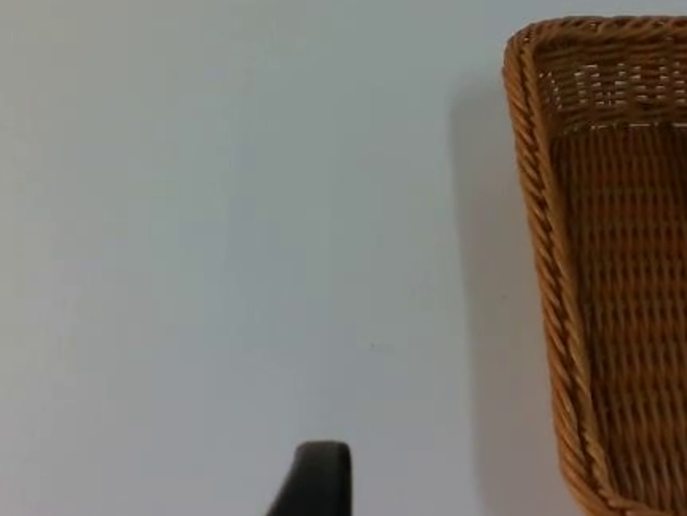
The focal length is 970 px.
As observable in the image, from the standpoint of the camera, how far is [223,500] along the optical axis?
422 millimetres

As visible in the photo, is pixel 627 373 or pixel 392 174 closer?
pixel 627 373

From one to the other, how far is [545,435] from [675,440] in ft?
0.178

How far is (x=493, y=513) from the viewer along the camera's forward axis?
41.8 cm

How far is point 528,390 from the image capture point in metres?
0.456

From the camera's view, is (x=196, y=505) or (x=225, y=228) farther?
(x=225, y=228)

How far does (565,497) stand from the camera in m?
0.422

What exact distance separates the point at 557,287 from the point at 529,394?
0.209 ft

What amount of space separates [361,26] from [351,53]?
2.8 cm

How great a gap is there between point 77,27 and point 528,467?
1.303ft

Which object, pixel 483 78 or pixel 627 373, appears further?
pixel 483 78

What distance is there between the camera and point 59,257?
19.89 inches

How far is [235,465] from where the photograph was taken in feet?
1.419

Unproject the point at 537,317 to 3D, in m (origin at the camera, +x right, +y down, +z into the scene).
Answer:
(0.096, 0.029, 0.482)

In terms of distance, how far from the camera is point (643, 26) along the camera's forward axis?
1.722ft

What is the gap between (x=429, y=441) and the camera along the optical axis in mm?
439

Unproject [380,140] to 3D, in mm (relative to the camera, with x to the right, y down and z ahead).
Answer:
(21, -67, 560)
